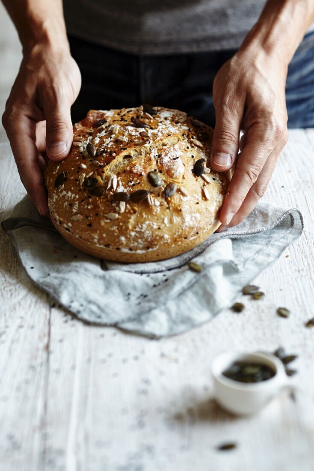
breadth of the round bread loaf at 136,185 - 0.20 m.
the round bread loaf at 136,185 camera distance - 0.76 m.
